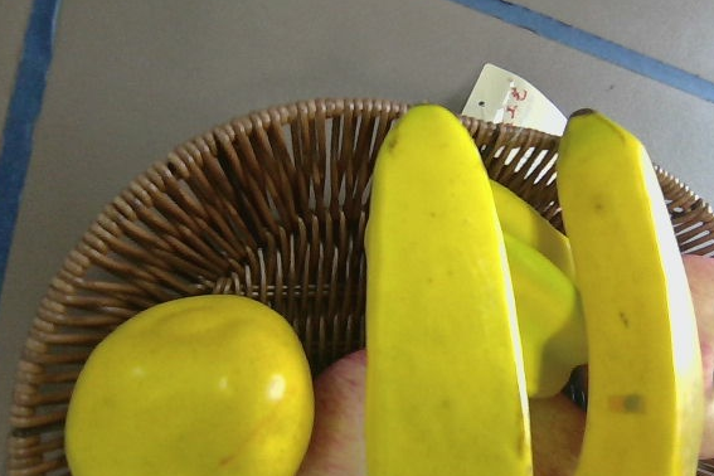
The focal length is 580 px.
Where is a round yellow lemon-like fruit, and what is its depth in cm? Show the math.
Position in the image: (189, 425)
Endpoints: (80, 376), (303, 454)
Size in pixels = √((303 - 80)² + (454 - 376)²) = 236 px
Actual size ≈ 7.0 cm
Distance from the camera = focal length × actual size / size in pixels = 580 × 7.0 / 236 = 17.2 cm
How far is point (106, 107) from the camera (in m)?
0.248
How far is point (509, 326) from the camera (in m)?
0.124
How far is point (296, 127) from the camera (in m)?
0.216
